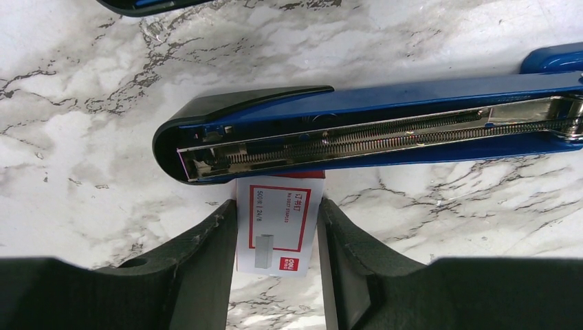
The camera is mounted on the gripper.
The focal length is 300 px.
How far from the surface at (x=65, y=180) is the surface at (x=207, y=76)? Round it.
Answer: 9 cm
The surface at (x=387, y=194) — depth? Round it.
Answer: Looks like 15 cm.
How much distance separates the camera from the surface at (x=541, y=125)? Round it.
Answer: Estimated at 10 cm.
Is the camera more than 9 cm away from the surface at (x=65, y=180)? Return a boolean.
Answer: True
